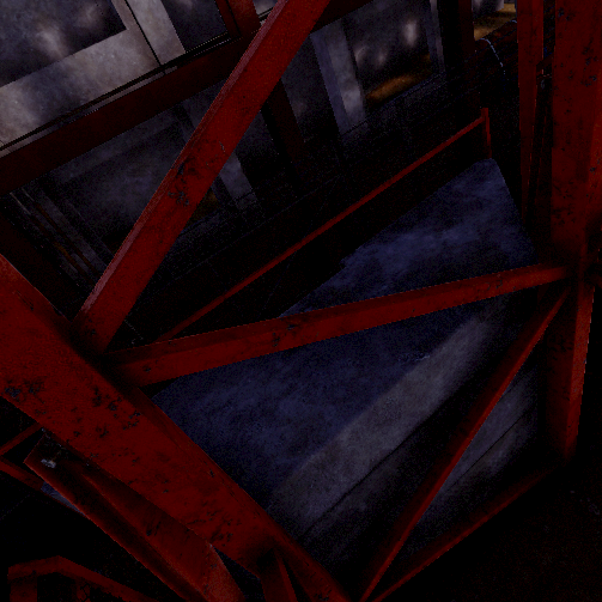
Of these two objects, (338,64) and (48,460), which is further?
(338,64)

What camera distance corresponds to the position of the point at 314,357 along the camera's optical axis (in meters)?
2.52

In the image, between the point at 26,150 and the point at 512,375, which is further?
the point at 26,150

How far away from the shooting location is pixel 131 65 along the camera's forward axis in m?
8.01

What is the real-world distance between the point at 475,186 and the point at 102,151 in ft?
25.7

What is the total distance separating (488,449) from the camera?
10.3 feet

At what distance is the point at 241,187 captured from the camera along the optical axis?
32.5 ft

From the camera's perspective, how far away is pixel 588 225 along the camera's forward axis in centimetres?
202

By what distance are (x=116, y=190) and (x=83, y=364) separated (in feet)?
42.4

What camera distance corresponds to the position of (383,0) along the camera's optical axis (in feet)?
33.5

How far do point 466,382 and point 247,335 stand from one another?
186cm

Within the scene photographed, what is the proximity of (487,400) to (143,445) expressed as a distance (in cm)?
202

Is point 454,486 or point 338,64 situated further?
point 338,64

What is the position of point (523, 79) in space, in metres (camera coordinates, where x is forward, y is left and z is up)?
(4.49, -2.59, 2.57)

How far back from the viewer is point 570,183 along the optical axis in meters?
1.94

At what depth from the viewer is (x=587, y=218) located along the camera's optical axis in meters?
1.99

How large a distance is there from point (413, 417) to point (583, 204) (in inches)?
58.1

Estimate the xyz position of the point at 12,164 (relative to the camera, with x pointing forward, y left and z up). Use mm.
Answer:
(4456, 3274, 1540)

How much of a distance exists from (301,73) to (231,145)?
14944 millimetres

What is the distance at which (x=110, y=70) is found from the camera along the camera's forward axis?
7.87 metres

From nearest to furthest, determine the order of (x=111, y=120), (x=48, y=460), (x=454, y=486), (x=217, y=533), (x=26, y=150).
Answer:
(x=48, y=460) < (x=217, y=533) < (x=454, y=486) < (x=26, y=150) < (x=111, y=120)

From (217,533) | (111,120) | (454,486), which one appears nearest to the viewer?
(217,533)

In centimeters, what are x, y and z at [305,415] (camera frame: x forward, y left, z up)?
(219, -3, -67)
